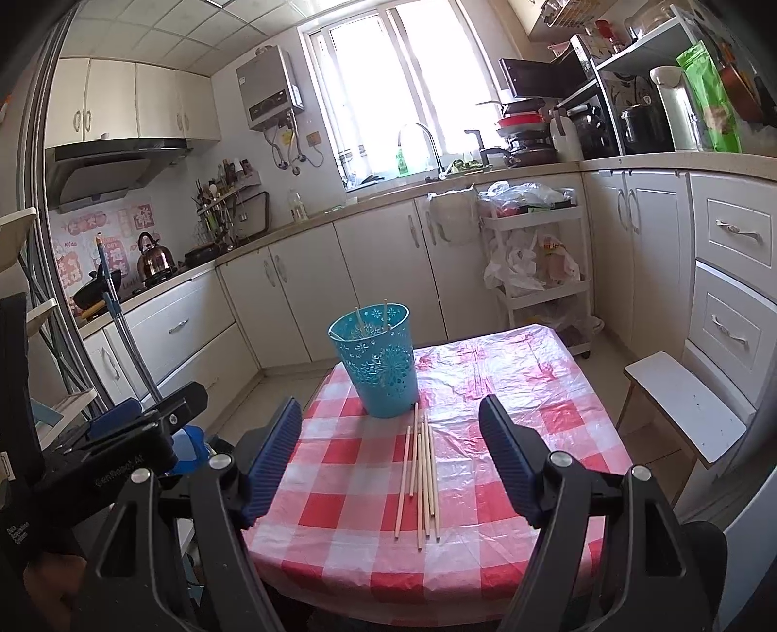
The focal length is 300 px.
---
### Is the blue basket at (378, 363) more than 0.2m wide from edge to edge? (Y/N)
N

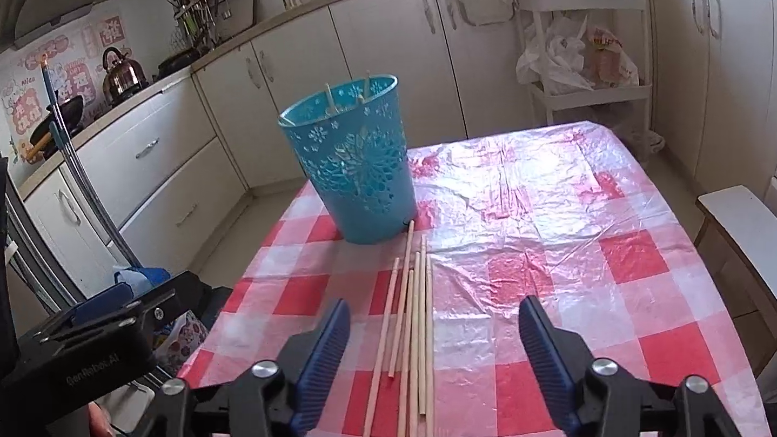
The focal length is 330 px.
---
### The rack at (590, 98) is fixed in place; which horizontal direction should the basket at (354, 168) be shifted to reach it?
right

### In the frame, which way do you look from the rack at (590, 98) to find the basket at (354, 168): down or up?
down

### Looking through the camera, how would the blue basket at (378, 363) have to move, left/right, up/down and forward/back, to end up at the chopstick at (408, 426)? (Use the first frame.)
0.045m to the right, 0.103m down, 0.019m forward

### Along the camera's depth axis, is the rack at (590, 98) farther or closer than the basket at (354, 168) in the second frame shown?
farther

